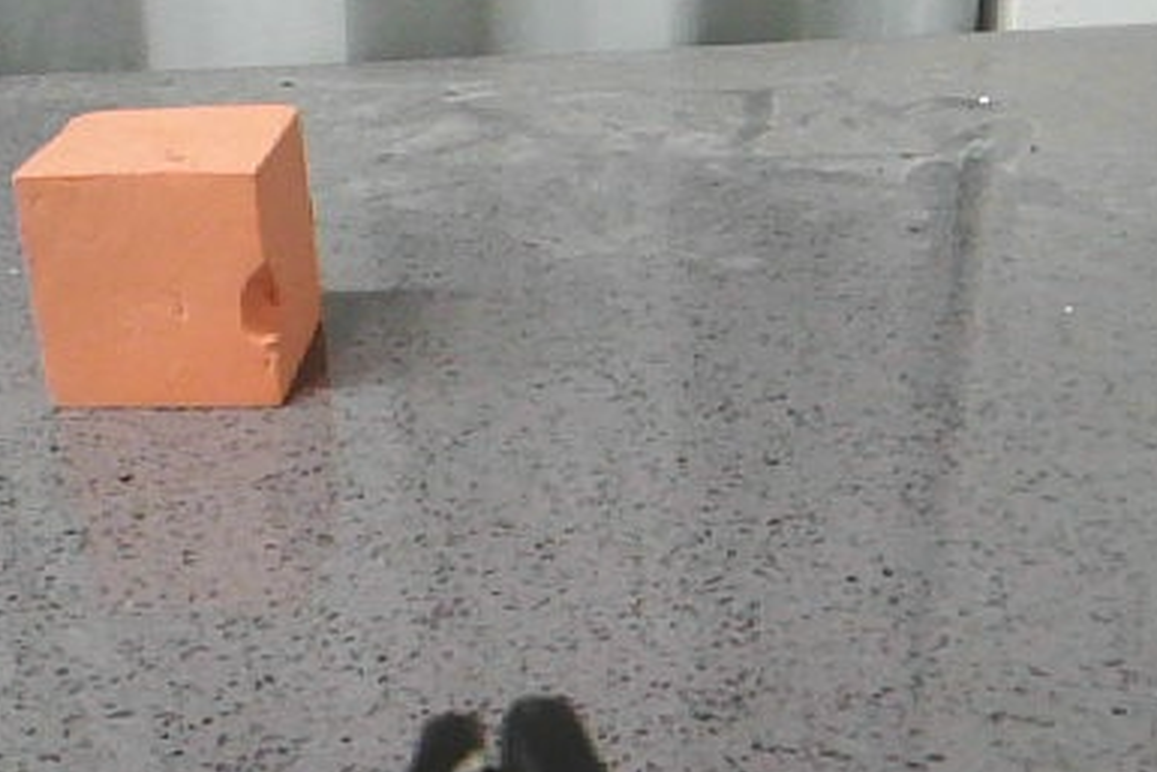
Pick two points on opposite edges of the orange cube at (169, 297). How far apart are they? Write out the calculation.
True size ≈ 8.0 cm
Endpoints: (162, 108), (174, 402)
Size in pixels = sqrt((174 - 162)^2 + (402 - 108)^2) = 294 px
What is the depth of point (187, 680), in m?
0.272
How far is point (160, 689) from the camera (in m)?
0.269
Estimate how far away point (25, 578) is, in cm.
30.6
